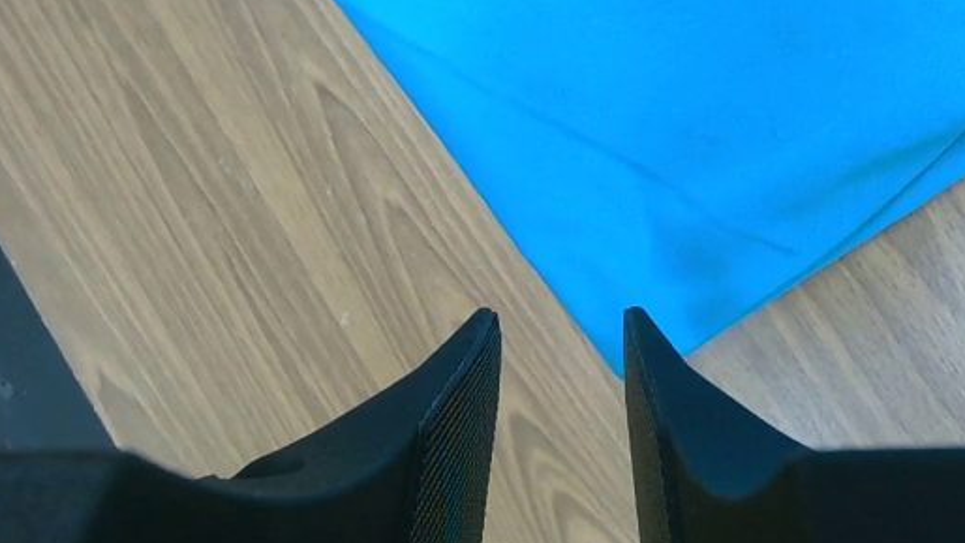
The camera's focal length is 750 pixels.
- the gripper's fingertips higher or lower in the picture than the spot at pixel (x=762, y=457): higher
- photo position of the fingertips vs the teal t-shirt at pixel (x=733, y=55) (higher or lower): lower
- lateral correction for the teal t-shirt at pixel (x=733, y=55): right: 0.045 m
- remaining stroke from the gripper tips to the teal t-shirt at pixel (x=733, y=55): 0.081 m
